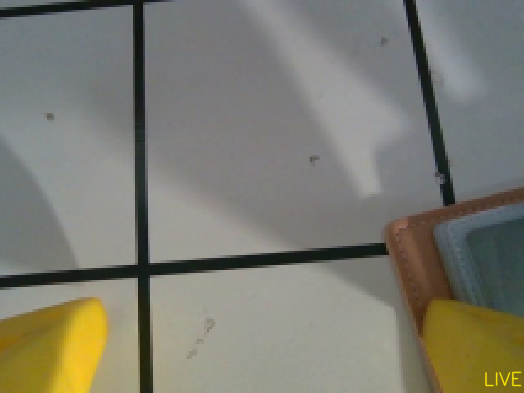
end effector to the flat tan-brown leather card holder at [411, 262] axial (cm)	1.2
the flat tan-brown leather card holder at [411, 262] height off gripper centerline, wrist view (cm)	up: 1.0
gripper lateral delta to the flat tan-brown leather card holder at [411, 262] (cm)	right: 4.5
